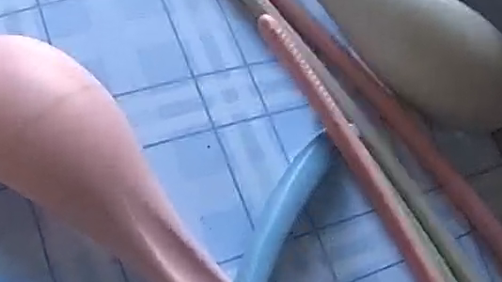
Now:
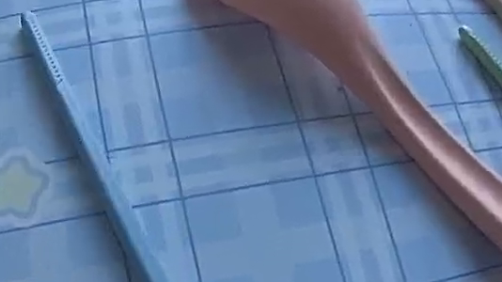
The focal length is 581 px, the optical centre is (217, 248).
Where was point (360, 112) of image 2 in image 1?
out of view
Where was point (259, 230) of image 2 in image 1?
out of view
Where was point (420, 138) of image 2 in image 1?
out of view
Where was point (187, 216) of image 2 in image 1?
out of view
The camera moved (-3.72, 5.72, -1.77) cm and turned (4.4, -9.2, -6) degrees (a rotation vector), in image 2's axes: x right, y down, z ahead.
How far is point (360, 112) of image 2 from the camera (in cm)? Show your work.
Same point in image 1: out of view, so can't triangulate
Estimated depth ≈ 15.6 cm
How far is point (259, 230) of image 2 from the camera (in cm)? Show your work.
Same point in image 1: out of view, so can't triangulate
Estimated depth ≈ 14.3 cm
